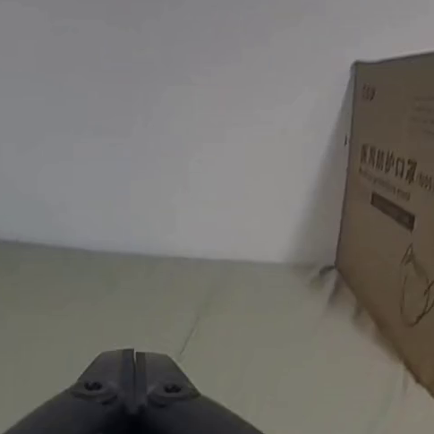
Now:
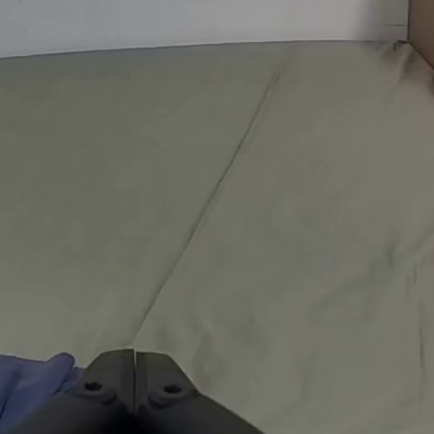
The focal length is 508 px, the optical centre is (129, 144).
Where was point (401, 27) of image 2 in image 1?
[330, 253]
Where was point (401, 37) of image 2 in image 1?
[329, 262]
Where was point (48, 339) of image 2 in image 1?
out of view
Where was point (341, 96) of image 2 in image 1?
[269, 325]
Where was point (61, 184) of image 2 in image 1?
out of view
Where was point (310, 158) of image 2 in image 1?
[237, 390]
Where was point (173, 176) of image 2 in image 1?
hidden
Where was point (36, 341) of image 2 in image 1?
out of view
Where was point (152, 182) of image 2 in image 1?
hidden
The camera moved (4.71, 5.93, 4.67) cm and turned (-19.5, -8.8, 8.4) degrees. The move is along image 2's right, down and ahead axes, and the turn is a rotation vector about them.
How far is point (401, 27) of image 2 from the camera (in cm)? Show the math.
In image 1: (330, 253)
Lens distortion: too large to triangulate
Estimated depth ≈ 104.7 cm
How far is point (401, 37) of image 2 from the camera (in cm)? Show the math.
In image 1: (329, 262)
Lens distortion: too large to triangulate
Estimated depth ≈ 105.5 cm
